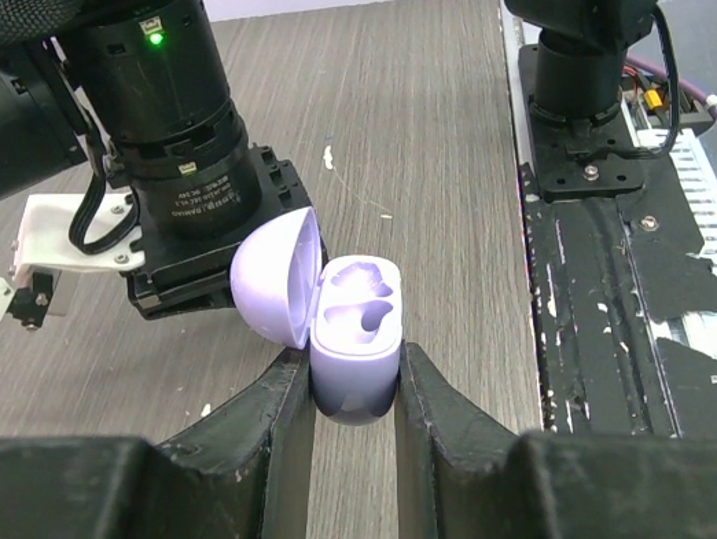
Of point 592,238 and point 427,154, the camera is closer to point 592,238.
Depth-wise, of point 83,257 and point 344,333, the nearer is point 344,333.
Along the camera's viewing axis, point 186,365 is 0.34m out.
When point 584,345 and point 381,183 are compared by distance to the camera, the closer is point 584,345.
The distance from point 186,365 to point 381,183 is 0.20m.
